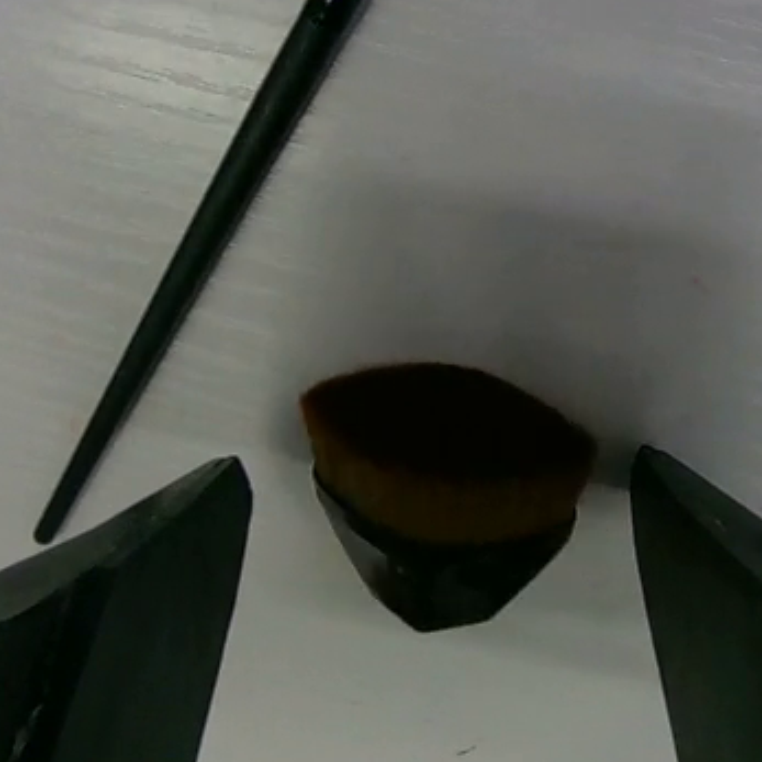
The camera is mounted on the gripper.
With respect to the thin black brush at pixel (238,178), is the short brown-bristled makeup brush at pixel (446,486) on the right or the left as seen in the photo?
right
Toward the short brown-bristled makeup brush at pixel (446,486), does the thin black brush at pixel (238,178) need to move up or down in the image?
down
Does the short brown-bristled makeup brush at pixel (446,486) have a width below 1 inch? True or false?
false
